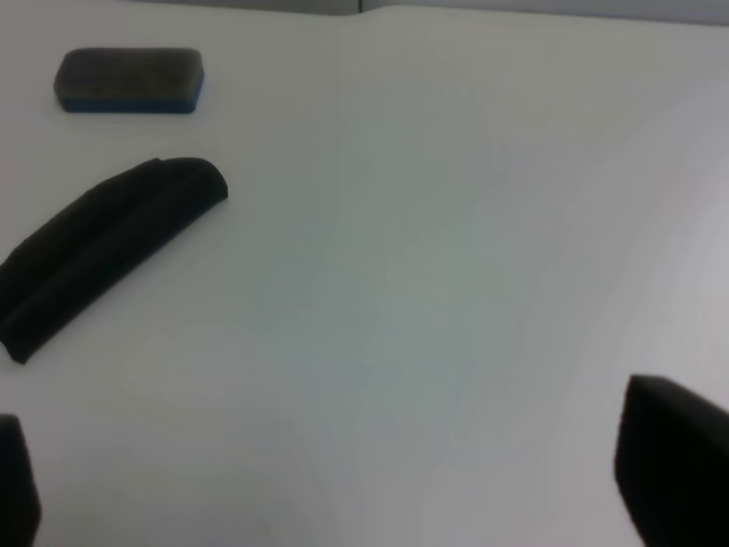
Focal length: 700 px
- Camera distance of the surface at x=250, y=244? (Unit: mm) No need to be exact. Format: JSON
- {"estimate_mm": 468}
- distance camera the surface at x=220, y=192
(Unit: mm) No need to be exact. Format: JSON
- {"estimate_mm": 481}
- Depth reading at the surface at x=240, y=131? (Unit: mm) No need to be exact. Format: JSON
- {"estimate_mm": 531}
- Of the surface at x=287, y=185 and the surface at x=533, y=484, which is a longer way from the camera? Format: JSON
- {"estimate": "surface at x=287, y=185"}
